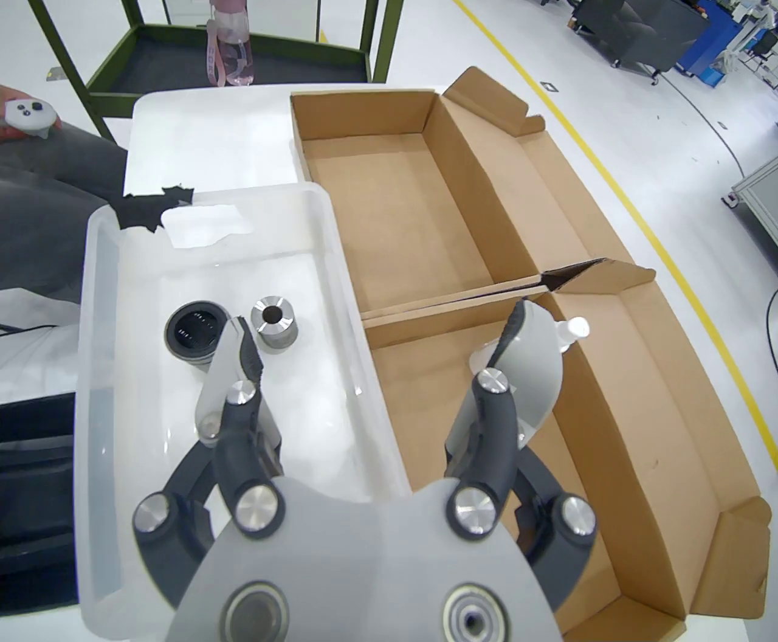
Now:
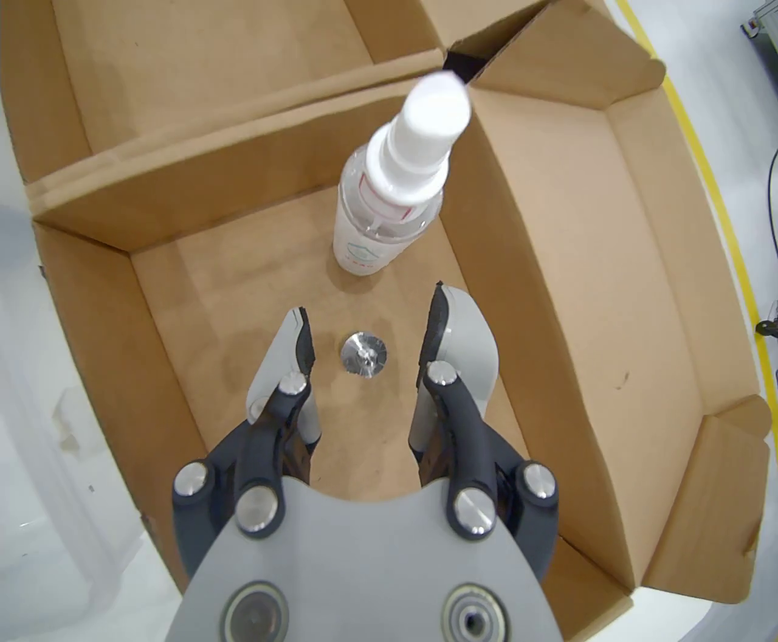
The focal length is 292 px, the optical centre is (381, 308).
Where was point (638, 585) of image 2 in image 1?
[688, 613]
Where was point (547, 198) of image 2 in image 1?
[596, 348]
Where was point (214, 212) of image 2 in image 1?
[410, 336]
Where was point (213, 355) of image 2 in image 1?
[396, 421]
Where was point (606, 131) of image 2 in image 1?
[621, 307]
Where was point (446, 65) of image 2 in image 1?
[541, 281]
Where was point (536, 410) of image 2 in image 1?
[601, 484]
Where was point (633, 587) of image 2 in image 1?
[684, 615]
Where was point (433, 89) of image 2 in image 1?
[577, 320]
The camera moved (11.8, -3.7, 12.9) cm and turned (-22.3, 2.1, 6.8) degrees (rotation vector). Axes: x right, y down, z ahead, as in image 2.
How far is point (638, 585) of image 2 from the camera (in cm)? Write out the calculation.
Same point in image 1: (688, 613)
Lens distortion: too large to triangulate
Depth by eye: about 15.5 cm
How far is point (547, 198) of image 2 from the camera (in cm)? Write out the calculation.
Same point in image 1: (596, 348)
Lens distortion: too large to triangulate
Depth by eye: about 16.2 cm
